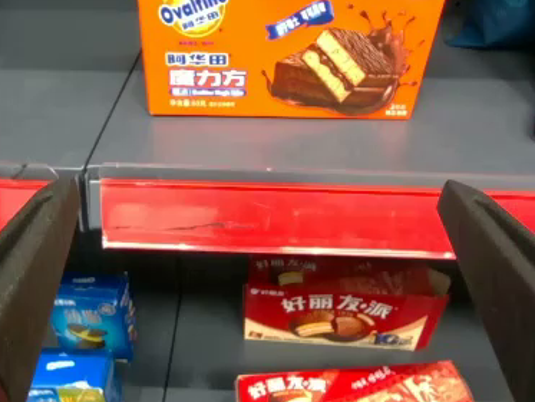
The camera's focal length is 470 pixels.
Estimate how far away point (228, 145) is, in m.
0.296
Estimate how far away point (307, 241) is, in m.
0.280
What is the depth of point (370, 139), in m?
0.306
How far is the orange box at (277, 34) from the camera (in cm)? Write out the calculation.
Physical size ≈ 18.3 cm
Opposite edges: (141, 34), (435, 34)
Size in pixels = 435 − 141 = 294 px
Distance = focal length × physical size / size in pixels = 470 × 18.3 / 294 = 29.3 cm
